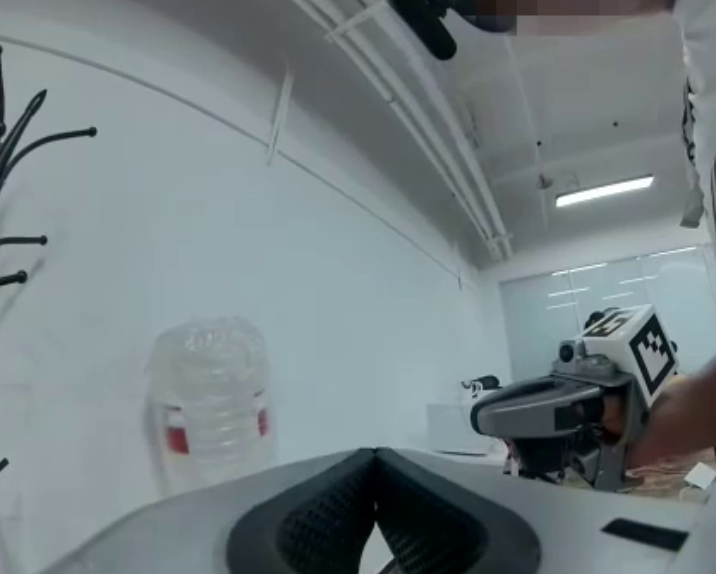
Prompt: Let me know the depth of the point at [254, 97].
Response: 3.5 ft

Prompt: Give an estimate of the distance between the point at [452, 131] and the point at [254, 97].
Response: 4.0 ft

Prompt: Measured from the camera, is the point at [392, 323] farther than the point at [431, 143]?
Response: Nope

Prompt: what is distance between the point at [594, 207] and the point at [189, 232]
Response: 13.7 ft

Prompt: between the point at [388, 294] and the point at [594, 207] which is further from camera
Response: The point at [594, 207]

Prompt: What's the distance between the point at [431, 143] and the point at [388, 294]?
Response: 3.7 ft

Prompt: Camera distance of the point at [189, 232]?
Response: 2.4 ft

